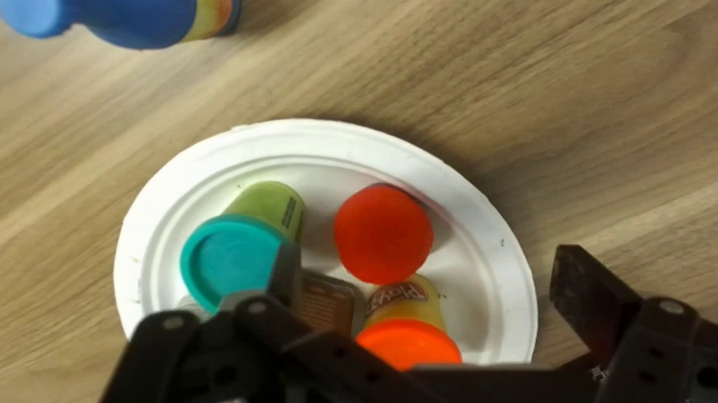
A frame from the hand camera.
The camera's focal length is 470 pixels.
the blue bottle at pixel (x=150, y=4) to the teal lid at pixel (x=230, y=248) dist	9.7 cm.
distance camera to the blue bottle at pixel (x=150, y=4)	13.4 cm.
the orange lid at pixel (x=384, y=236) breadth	4.3 cm.
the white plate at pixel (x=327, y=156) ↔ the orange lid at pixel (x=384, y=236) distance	4.3 cm.
